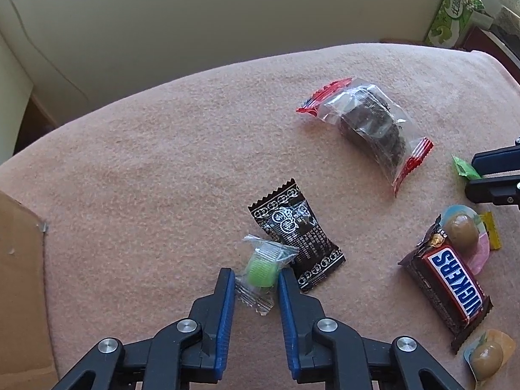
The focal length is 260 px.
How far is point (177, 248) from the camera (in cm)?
13.0
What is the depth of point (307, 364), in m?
0.065
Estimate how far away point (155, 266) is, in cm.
12.6
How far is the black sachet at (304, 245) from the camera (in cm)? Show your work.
Actual size ~ 5.1 cm
Endpoints: (270, 194), (326, 278)
Apparent size = sqrt((326 - 270)**2 + (278 - 194)**2) = 101 px
Distance = focal length * actual size / apparent size = 260 * 5.1 / 101 = 13.1 cm
